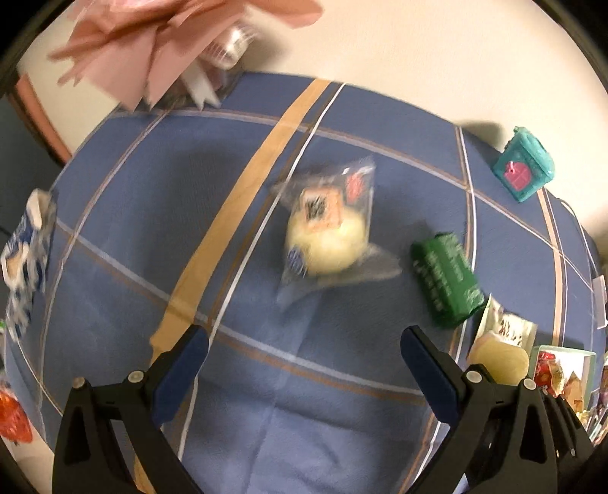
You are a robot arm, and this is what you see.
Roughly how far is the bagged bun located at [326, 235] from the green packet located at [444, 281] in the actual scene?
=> 10.3 centimetres
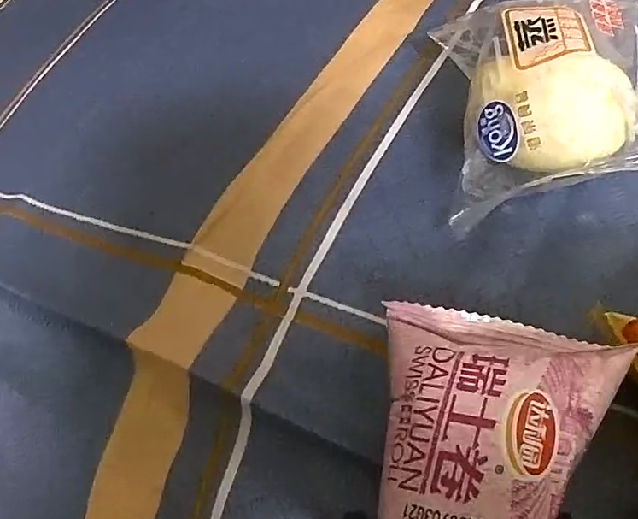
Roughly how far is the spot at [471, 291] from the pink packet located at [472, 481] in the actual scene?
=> 7.2 centimetres
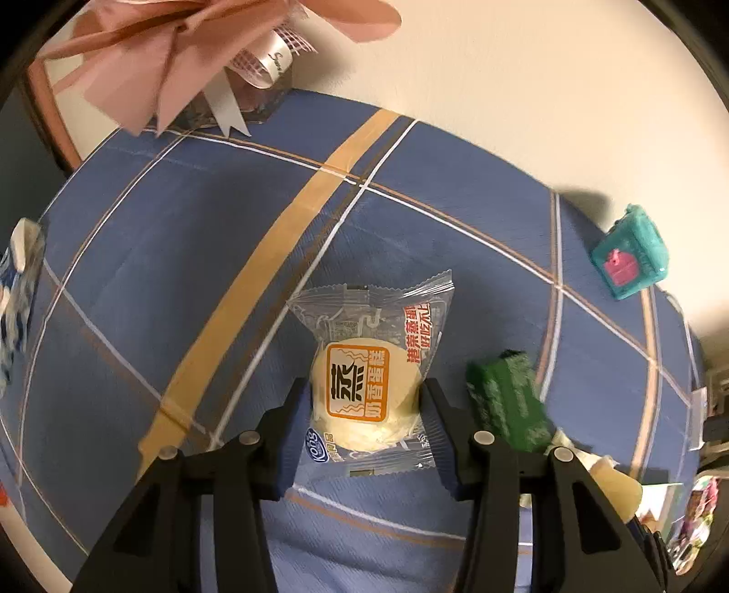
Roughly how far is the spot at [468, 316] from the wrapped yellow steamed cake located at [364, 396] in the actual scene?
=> 12.1 centimetres
